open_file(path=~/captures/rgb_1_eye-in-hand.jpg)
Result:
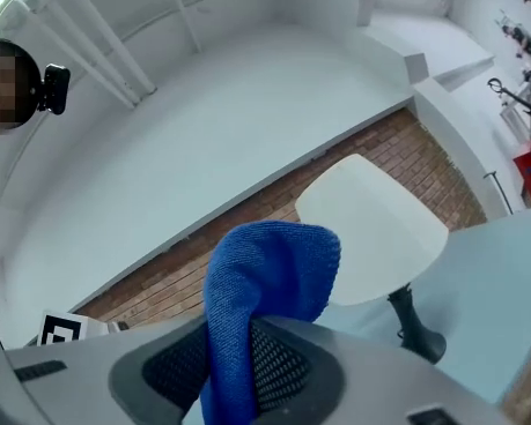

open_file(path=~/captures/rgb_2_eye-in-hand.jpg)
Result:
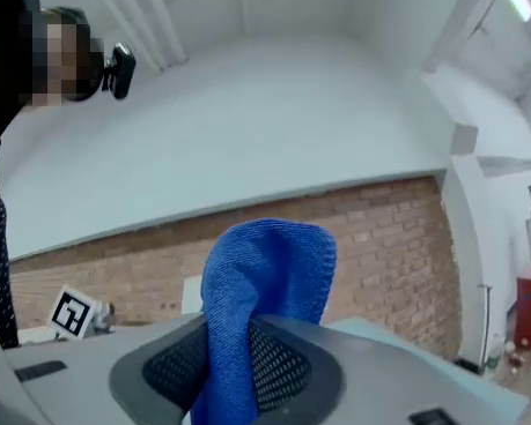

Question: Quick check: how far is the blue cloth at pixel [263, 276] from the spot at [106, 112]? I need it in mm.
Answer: 1891 millimeters

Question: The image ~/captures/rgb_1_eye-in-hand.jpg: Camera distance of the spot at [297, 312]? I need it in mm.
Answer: 110 millimeters

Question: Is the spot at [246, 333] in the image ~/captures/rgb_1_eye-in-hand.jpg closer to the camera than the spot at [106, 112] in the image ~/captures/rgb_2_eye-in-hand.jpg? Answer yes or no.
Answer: yes

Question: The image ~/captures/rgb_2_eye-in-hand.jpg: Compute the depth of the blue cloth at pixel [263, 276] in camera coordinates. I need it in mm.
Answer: 102 millimeters

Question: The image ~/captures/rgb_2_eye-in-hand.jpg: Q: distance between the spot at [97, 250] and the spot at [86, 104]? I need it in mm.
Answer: 1644 millimeters

